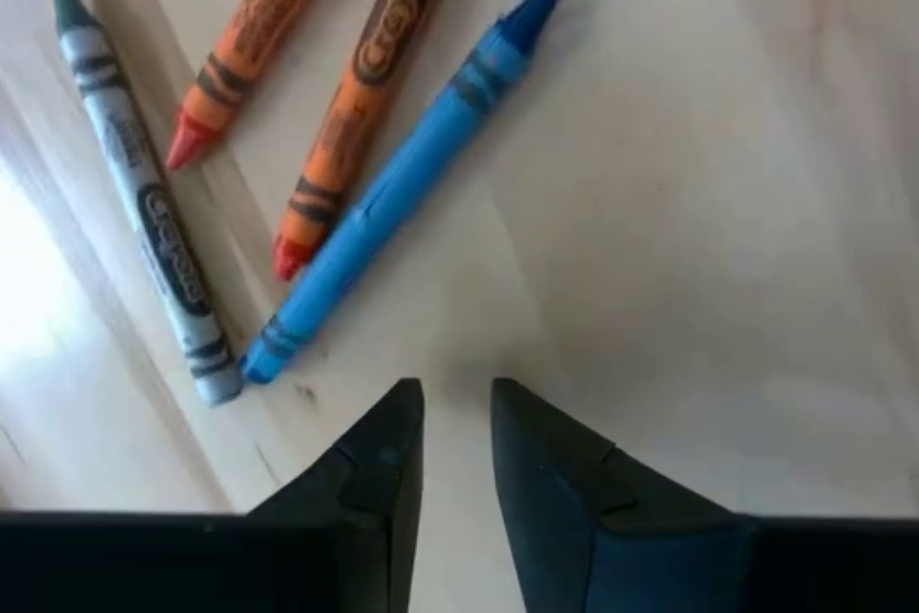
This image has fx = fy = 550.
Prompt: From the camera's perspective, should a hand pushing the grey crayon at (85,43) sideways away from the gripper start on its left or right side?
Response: right

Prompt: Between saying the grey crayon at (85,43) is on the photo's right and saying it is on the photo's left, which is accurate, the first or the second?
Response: the second

